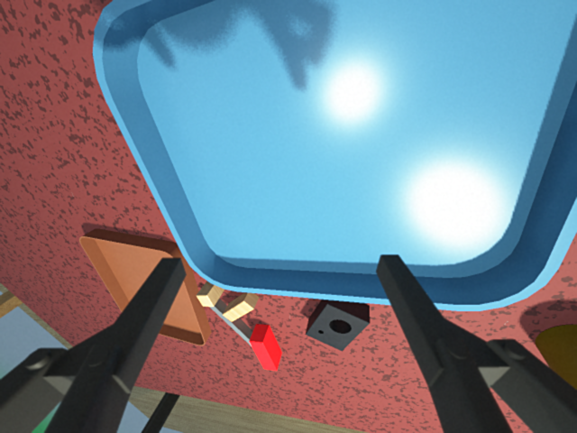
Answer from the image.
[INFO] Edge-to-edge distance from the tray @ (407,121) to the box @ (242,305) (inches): 1.6 inches
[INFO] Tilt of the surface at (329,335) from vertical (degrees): 89 degrees
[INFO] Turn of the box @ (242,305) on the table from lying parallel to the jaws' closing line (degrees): 48 degrees
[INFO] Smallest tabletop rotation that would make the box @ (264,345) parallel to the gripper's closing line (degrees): 74 degrees
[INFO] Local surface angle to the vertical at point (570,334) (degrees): 0 degrees
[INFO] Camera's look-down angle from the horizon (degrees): 55 degrees
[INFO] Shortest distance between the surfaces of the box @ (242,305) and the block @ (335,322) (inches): 3.0 inches
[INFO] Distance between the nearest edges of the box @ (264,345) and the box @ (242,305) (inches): 1.5 inches
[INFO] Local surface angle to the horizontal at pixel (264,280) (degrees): 90 degrees
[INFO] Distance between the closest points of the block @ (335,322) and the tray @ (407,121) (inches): 1.0 inches
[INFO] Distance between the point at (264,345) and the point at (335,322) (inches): 4.6 inches
